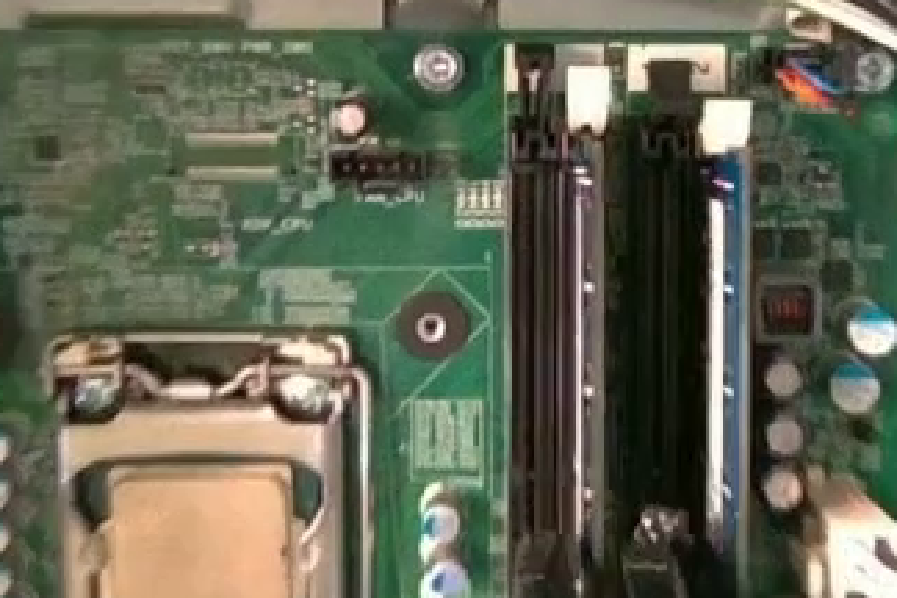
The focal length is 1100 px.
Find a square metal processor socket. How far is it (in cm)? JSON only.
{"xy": [197, 535], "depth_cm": 18.0}
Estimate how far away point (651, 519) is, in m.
0.173
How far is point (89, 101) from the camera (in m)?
0.183
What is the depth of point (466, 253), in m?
0.185
